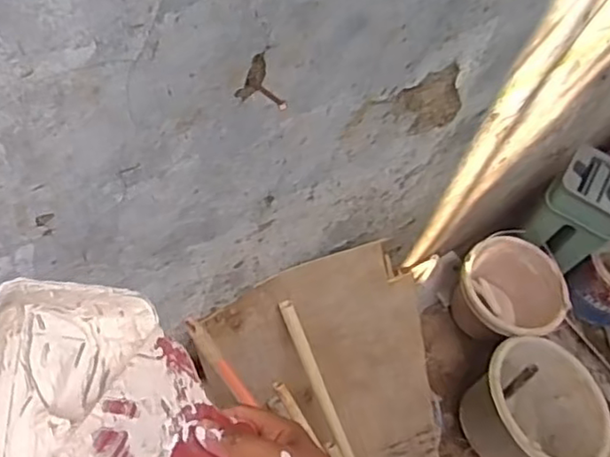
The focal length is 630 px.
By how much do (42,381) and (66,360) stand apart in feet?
0.073

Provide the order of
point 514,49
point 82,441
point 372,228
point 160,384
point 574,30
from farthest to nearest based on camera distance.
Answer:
point 372,228
point 574,30
point 514,49
point 160,384
point 82,441

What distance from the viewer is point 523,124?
124.0 cm

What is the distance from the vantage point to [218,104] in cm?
55.7

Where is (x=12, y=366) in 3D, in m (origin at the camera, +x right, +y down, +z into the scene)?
(-0.198, 0.094, 0.410)

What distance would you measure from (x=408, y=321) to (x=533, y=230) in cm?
60.2

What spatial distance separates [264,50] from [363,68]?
171mm

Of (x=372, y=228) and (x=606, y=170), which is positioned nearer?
(x=372, y=228)

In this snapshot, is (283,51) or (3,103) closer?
(3,103)

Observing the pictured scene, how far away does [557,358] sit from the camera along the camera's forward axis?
1536 mm

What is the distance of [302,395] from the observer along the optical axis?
3.807 ft

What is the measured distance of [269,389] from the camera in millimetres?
1086

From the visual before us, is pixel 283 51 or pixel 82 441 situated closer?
pixel 82 441

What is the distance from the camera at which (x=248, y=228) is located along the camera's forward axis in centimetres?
81.5

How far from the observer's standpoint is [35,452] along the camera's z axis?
0.395 metres

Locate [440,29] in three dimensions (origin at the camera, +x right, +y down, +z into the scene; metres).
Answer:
(0.147, -0.218, 0.727)

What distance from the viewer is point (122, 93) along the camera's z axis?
1.534 ft

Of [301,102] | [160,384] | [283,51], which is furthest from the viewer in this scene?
[301,102]

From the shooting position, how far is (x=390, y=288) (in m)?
1.139

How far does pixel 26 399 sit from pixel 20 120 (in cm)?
19.0

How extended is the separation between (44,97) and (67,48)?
0.041 m

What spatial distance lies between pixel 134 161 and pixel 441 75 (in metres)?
0.435

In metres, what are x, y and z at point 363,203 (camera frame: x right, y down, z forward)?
(0.088, -0.038, 1.002)
